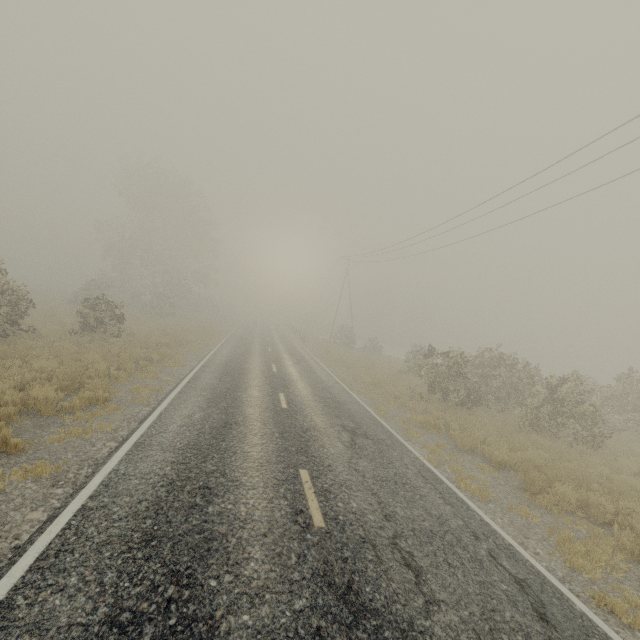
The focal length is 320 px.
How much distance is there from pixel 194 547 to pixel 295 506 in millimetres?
1750

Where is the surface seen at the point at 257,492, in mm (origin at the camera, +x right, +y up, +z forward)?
(-1105, -3049, 5656)

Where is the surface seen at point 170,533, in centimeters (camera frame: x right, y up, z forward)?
(-205, -293, 440)

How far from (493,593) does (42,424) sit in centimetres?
922

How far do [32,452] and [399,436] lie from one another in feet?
30.2

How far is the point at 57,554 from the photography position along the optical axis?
383cm

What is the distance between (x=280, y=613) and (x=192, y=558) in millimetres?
1308

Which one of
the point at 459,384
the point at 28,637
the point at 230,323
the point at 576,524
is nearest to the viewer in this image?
the point at 28,637

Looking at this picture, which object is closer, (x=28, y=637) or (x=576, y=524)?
(x=28, y=637)

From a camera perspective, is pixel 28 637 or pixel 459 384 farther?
pixel 459 384

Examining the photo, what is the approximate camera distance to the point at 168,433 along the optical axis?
295 inches

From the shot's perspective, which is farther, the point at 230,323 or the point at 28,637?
the point at 230,323

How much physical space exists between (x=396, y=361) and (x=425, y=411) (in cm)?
1900

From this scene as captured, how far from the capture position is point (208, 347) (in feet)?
71.8

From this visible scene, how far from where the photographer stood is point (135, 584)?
3.57m

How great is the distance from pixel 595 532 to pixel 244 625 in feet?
25.5

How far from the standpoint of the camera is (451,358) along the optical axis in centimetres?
1645

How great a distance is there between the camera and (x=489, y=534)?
19.2 ft

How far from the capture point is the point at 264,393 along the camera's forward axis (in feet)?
39.5

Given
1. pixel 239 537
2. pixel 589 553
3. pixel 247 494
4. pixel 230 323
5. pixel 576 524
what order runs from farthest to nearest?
1. pixel 230 323
2. pixel 576 524
3. pixel 589 553
4. pixel 247 494
5. pixel 239 537

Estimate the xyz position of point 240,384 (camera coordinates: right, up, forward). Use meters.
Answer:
(-3.17, -2.57, 12.77)

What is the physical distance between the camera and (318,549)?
179 inches
